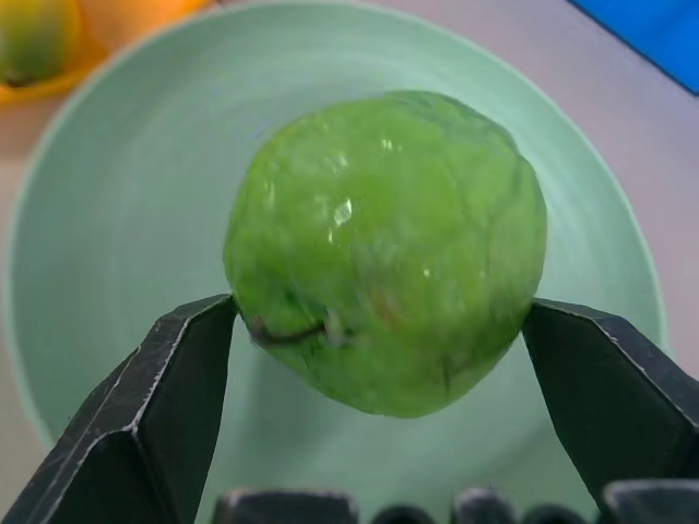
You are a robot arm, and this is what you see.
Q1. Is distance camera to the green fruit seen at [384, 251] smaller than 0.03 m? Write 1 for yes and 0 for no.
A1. 0

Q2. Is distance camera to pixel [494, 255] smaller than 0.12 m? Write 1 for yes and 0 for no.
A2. 1

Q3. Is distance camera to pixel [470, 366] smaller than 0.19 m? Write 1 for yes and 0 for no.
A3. 1

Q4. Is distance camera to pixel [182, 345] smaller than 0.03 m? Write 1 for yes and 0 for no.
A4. 0

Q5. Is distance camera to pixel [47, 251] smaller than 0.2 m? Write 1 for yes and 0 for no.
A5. 1

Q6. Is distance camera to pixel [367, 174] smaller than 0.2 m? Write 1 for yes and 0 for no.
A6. 1

